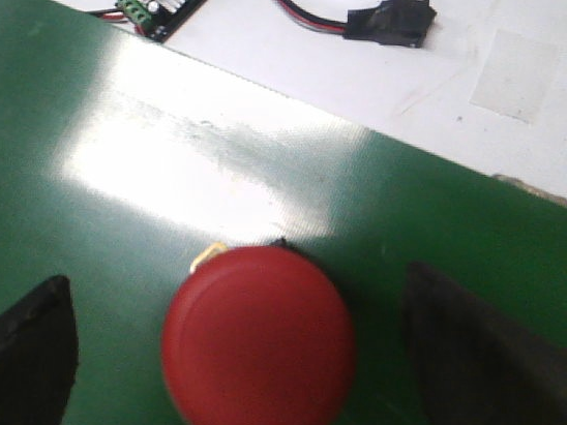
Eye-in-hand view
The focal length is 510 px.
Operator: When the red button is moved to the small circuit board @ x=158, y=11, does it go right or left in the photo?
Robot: left
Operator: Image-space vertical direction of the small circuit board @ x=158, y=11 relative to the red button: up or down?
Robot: up
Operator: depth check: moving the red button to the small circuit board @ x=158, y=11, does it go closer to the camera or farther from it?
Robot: farther
